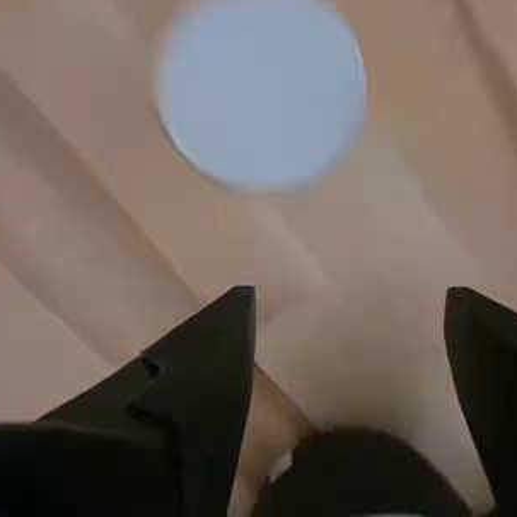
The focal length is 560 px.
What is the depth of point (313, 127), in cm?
12.1
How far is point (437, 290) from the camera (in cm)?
22.0
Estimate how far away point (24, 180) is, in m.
0.184
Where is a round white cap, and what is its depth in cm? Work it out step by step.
Pixel: (260, 84)
Edges: (156, 86), (365, 86)
Apparent size = 365 − 156 = 209 px
Physical size ≈ 4.4 cm
Distance from the camera = focal length × physical size / apparent size = 560 × 4.4 / 209 = 11.8 cm
